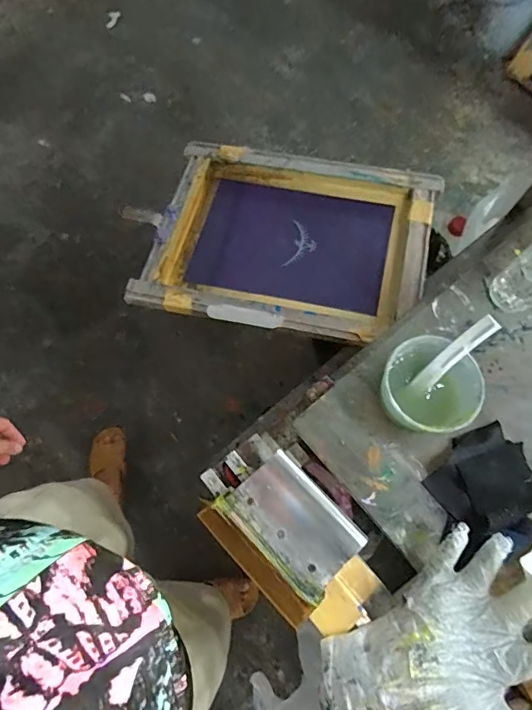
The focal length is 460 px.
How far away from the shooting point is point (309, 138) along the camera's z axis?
1880mm

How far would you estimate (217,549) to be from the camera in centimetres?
126.0

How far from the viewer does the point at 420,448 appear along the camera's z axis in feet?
1.914

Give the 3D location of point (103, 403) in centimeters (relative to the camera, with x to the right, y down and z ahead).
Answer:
(-52.7, 15.8, 147.8)

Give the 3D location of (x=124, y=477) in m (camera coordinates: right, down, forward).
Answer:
(-0.428, 0.371, 1.382)

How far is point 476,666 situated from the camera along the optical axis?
450mm

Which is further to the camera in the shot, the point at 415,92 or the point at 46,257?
the point at 415,92

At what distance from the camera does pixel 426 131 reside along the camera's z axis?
75.12 inches

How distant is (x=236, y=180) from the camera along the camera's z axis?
919 millimetres

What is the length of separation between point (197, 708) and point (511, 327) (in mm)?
638

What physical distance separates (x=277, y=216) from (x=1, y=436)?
1.983 feet

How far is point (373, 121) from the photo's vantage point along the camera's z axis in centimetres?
190.7

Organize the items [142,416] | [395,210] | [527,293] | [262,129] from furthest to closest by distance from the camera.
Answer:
[262,129]
[142,416]
[395,210]
[527,293]

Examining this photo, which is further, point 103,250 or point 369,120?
point 369,120

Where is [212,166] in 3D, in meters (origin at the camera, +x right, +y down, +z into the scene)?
(-0.106, -0.375, 0.911)

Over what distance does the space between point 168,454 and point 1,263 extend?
3.235ft

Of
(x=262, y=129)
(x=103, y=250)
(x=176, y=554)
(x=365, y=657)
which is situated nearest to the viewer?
(x=365, y=657)

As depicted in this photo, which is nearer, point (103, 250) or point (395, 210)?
point (395, 210)

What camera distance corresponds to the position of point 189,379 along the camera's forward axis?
151.5 centimetres

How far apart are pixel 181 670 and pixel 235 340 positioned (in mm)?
1137

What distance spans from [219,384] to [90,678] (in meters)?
1.232

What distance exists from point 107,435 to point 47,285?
64.1 centimetres

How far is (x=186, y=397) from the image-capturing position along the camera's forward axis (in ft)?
4.959
